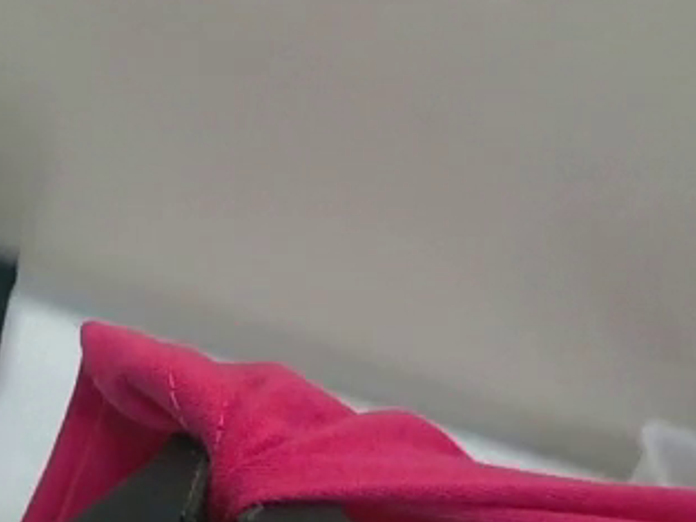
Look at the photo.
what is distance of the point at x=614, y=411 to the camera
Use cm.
101.5 centimeters.
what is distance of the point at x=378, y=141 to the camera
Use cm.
75.5 centimeters.
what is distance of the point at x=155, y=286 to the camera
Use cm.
83.0 centimeters.
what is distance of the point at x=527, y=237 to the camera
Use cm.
83.8 centimeters.
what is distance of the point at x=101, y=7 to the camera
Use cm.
65.3 centimeters.
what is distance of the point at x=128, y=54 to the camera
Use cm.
68.0 centimeters.
